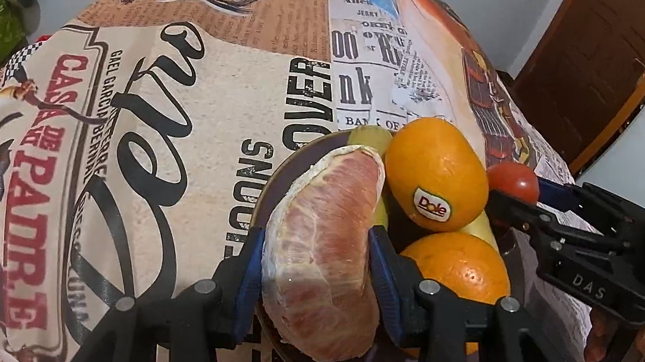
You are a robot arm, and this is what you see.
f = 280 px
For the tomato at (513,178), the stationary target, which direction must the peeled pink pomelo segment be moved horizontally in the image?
right
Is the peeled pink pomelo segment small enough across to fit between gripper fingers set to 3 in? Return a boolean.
True
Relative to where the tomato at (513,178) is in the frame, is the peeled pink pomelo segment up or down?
down
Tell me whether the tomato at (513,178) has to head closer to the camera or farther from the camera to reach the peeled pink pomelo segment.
closer
